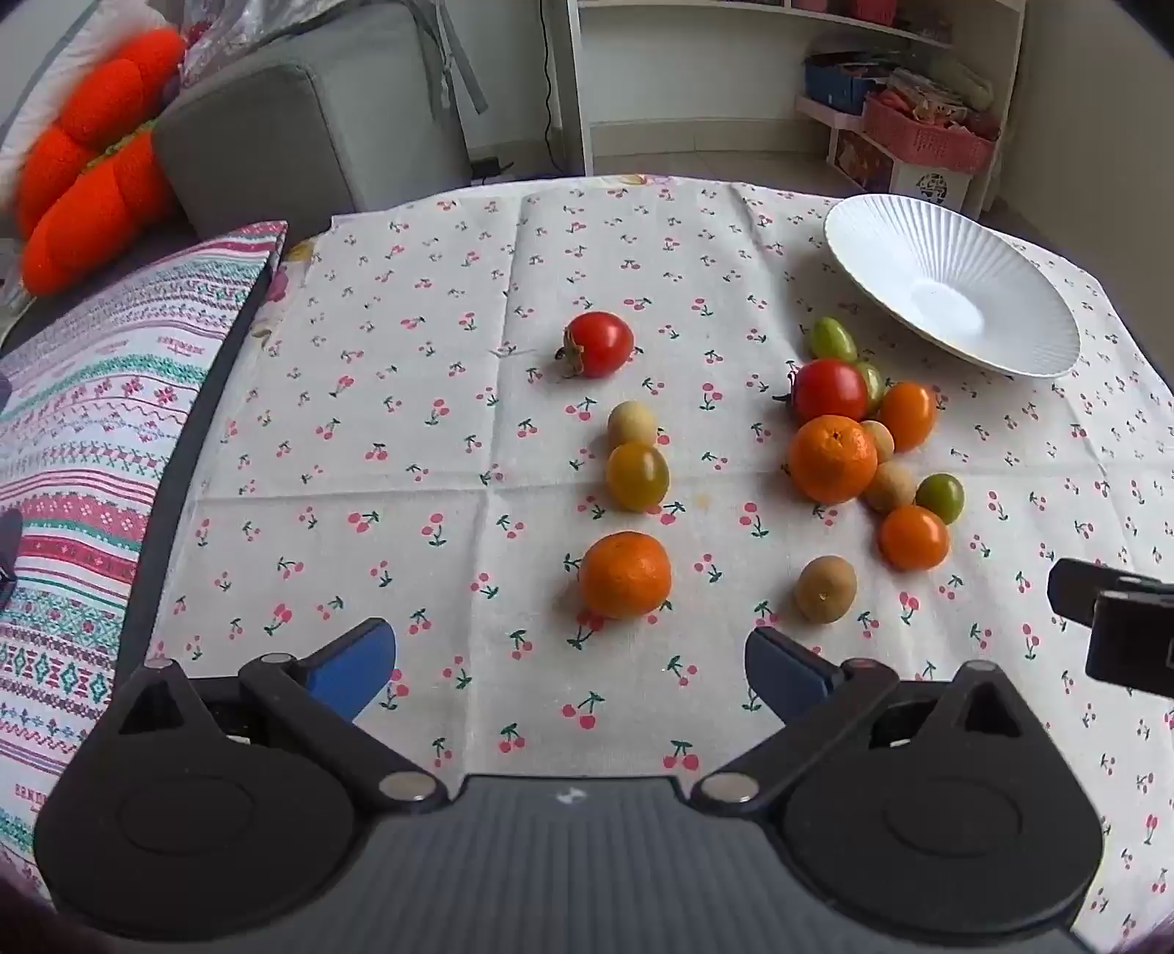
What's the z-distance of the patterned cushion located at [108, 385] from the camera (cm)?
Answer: The depth is 26.9 centimeters.
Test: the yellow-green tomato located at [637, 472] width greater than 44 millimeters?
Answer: No.
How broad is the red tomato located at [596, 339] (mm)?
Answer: Approximately 38 millimeters.
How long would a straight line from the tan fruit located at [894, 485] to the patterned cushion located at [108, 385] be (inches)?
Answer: Best guess: 19.0 inches.
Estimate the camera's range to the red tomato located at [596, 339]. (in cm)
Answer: Approximately 28.5 centimeters.
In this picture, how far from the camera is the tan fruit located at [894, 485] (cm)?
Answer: I'd estimate 23.2 centimeters.
